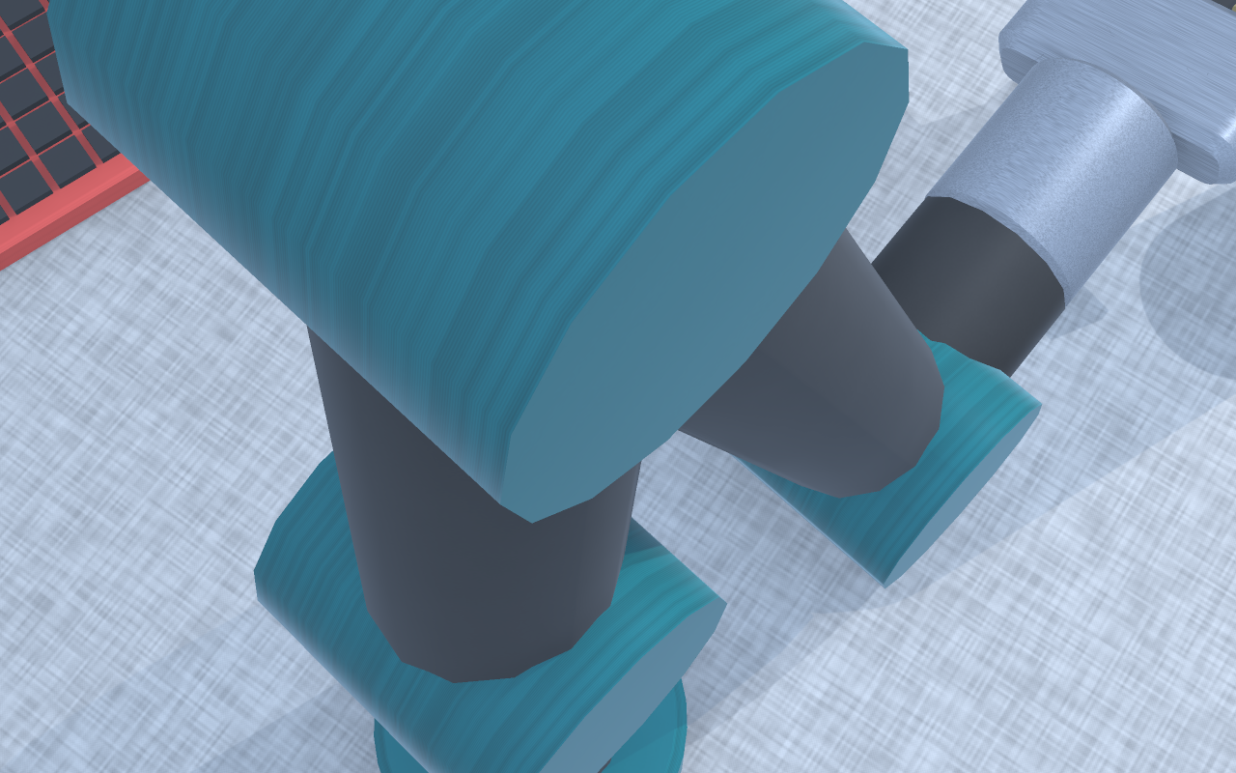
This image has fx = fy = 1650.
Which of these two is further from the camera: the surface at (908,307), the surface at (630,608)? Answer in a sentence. The surface at (908,307) is more distant.
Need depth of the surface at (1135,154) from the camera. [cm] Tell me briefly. Maybe 53.8 cm.
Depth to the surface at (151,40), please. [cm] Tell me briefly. Somewhere near 20.3 cm.
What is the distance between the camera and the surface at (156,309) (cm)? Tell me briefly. About 63.3 cm.
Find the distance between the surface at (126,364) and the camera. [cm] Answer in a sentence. The depth is 62.5 cm.
